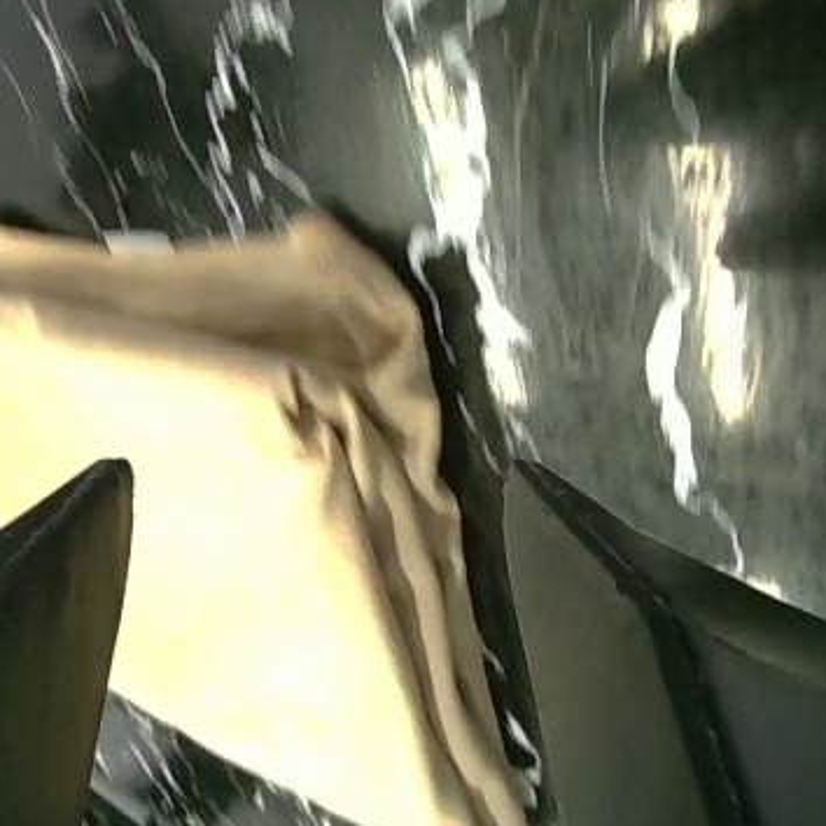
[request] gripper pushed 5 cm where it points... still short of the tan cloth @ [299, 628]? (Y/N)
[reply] N.
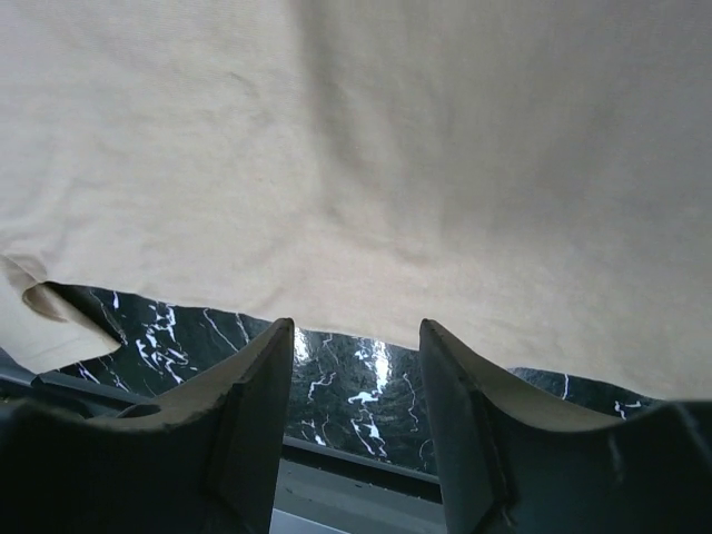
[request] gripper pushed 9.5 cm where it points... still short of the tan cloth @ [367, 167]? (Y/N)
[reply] N.
